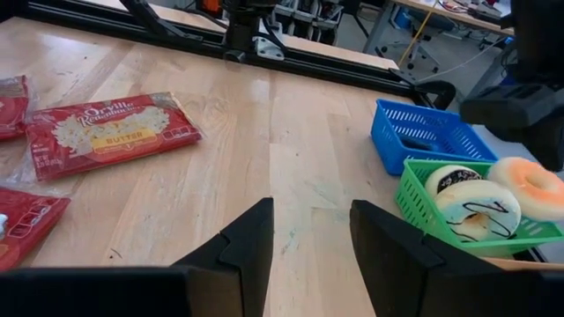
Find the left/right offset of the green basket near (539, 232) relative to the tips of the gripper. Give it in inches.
Roughly 10.9 inches right for the green basket near (539, 232).
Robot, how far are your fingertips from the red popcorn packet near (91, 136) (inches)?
Estimated at 11.2 inches.
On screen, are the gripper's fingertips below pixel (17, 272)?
No.
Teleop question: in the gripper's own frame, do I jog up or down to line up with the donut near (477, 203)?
In gripper coordinates, the vertical direction toward the donut near (477, 203) is down.
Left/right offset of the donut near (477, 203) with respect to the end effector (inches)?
Best guess: 6.9 inches right.
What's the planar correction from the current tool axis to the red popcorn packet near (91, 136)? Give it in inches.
In the end effector's frame, pointing the fingers straight at the red popcorn packet near (91, 136) calls for a shift of 8.3 inches left and 0.9 inches down.
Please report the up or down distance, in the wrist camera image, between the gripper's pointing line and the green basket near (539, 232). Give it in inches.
Approximately 5.2 inches down.
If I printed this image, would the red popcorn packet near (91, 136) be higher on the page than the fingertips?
Yes.
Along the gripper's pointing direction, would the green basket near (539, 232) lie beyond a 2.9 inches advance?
yes
